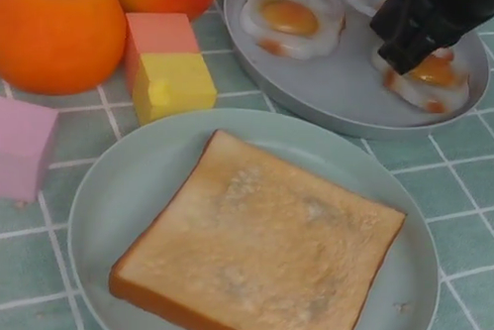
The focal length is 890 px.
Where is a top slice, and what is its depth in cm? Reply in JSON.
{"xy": [253, 262], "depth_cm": 42.7}
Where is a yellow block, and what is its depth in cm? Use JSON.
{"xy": [174, 88], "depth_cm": 48.3}
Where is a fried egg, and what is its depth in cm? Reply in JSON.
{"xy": [288, 19], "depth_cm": 60.1}
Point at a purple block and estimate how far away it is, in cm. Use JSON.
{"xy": [7, 145], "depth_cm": 41.7}
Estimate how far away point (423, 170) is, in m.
0.544
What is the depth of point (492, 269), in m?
0.502
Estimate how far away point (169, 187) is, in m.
0.466
